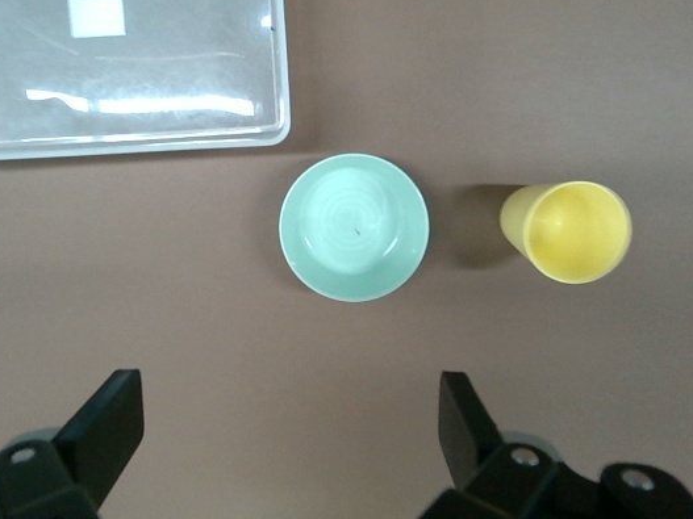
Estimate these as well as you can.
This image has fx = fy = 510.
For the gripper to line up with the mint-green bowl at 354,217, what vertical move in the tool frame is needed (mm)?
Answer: up 30 mm
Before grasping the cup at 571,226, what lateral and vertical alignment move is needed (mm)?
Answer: right 219 mm, then up 24 mm
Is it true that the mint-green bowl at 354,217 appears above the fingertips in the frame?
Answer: yes
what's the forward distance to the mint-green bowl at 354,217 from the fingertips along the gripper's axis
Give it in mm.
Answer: about 286 mm
